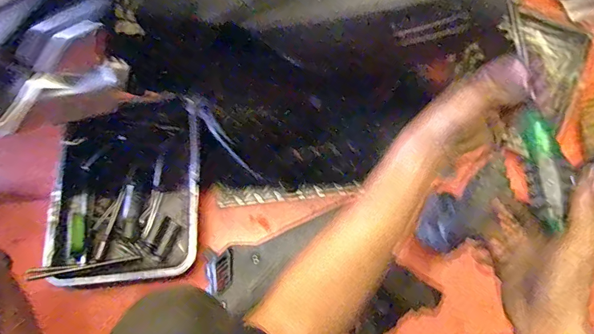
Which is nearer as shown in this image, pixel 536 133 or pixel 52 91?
pixel 536 133

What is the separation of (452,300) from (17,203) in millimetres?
870

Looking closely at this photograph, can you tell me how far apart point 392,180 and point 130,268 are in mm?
544

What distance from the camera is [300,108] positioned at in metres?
0.79

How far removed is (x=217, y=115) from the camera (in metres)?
0.77

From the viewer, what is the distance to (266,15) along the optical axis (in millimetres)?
695

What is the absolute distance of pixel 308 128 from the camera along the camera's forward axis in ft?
2.60

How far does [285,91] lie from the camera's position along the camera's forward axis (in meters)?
0.78

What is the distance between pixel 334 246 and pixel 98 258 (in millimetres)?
526

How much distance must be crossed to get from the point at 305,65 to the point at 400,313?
50.5 cm

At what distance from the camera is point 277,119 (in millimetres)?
791

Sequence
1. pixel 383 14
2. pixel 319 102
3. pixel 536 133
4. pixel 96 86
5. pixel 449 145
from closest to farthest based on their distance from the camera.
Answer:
pixel 536 133 → pixel 449 145 → pixel 96 86 → pixel 383 14 → pixel 319 102

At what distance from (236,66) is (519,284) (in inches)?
23.52

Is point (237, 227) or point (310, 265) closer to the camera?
point (310, 265)

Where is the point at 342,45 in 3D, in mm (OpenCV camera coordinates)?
(88, -233, 736)

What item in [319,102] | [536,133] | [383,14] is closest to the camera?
[536,133]

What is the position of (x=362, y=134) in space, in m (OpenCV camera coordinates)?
(0.132, -0.066, 0.779)

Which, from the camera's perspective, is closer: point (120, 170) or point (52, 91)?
point (52, 91)

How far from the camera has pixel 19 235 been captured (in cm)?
78.4

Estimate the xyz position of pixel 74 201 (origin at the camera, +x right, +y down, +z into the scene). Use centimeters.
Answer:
(-43.8, 6.7, 75.4)

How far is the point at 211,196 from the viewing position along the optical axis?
2.579 ft

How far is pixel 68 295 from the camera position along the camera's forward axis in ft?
2.19

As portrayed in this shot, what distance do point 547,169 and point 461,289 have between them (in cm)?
45.0
